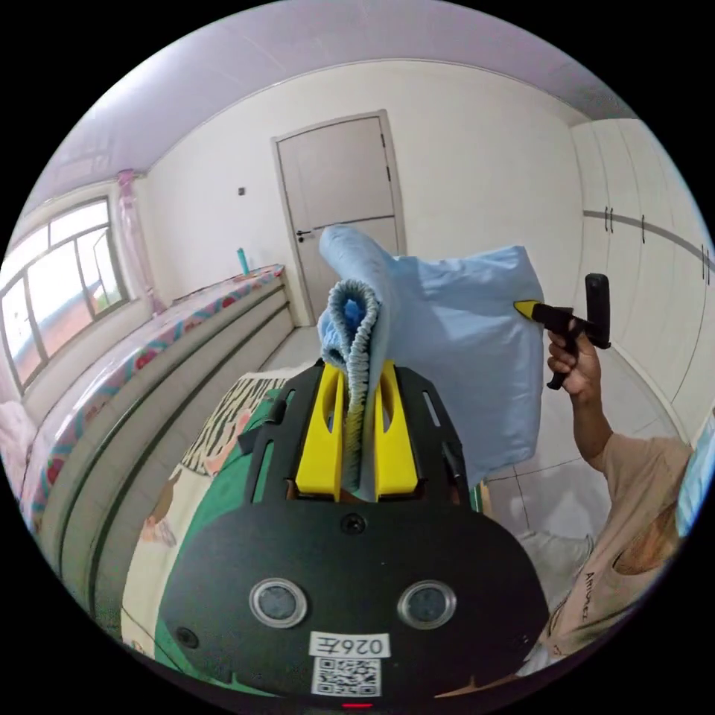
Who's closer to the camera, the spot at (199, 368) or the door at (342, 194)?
The spot at (199, 368)

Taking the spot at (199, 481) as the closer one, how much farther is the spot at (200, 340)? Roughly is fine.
Around 0.7 metres

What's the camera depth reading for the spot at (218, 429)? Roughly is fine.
Around 0.7 metres

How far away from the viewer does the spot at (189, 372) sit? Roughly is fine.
Around 1.1 metres

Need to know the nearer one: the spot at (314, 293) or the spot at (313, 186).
The spot at (313, 186)

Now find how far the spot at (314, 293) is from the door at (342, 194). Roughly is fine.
Around 1.1 metres

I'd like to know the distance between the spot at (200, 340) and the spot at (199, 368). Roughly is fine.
Around 0.2 metres

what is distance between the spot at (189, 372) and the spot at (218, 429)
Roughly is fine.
Around 0.7 metres

